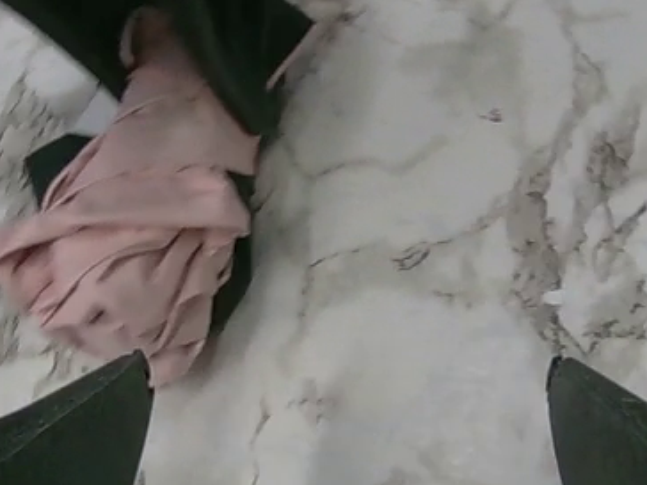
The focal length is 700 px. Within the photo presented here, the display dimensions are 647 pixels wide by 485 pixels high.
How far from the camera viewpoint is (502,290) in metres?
0.228

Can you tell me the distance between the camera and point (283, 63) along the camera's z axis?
283mm

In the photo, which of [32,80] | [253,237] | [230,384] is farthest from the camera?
[32,80]

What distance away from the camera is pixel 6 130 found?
35.6 cm

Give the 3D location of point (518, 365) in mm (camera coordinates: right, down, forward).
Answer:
(61, 38, 212)

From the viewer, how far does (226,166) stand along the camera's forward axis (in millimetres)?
243

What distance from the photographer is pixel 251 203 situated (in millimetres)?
282

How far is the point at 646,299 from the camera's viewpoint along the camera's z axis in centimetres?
21.1

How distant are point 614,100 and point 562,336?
10.0 cm

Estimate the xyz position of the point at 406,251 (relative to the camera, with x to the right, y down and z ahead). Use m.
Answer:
(0.030, 0.003, 0.248)

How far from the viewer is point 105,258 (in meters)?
0.204

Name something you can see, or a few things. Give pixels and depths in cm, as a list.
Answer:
- umbrella [134, 246]: 20.7 cm

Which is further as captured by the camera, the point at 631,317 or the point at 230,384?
the point at 230,384

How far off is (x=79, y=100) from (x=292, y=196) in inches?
5.47

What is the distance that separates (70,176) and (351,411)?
0.118 m

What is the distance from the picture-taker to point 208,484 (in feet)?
0.725

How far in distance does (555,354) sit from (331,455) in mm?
77

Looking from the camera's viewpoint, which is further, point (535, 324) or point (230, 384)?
point (230, 384)
